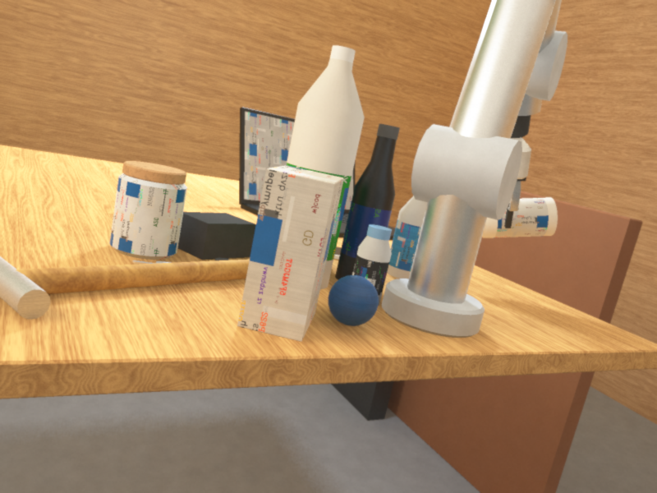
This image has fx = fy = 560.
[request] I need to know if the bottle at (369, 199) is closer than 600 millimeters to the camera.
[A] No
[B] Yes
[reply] [A] No
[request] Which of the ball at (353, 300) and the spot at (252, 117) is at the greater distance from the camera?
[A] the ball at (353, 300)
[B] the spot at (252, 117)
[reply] [B] the spot at (252, 117)
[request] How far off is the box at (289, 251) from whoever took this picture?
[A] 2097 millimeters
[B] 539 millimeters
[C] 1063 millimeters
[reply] [B] 539 millimeters
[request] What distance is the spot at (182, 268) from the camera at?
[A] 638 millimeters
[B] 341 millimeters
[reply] [A] 638 millimeters
